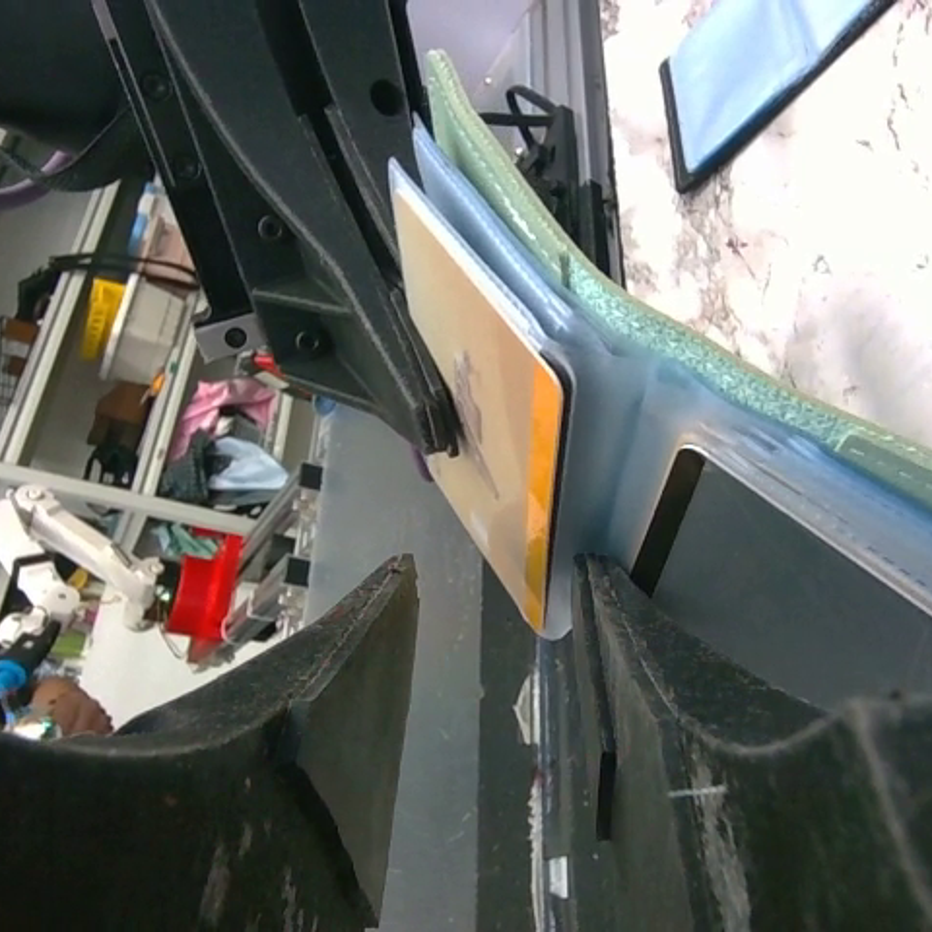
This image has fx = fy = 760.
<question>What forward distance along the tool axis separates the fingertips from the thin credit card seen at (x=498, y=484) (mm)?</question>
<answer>12 mm</answer>
